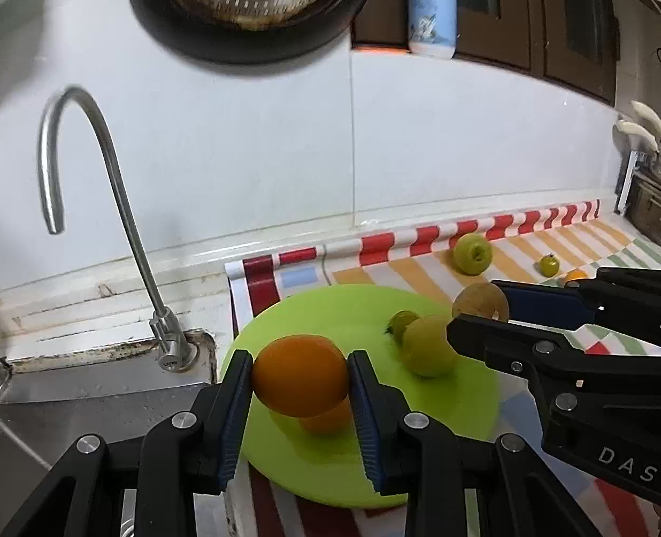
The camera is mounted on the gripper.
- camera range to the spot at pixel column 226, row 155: 30 cm
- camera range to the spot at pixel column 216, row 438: 7 cm
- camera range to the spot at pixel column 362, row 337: 29 cm
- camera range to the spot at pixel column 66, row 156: 23 cm
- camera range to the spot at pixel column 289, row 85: 28 cm
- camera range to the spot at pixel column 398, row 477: 7 cm
